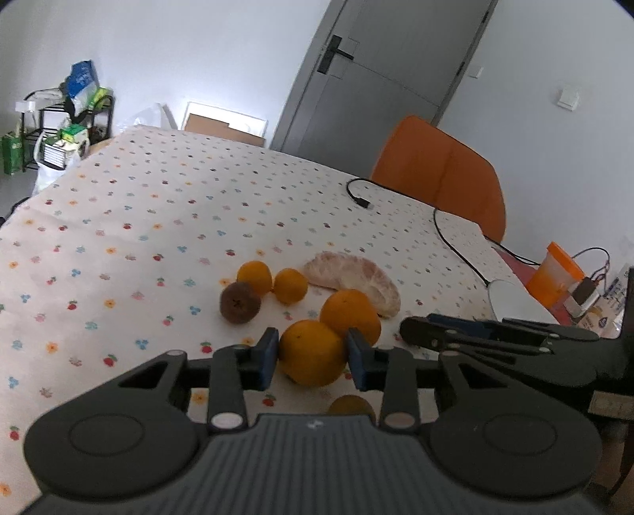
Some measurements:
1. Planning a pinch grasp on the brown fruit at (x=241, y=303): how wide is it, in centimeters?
2.4 cm
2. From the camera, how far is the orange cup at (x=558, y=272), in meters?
0.420 m
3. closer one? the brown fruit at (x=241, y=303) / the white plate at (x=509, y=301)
The brown fruit
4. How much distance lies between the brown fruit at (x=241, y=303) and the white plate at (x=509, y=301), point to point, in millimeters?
327 mm
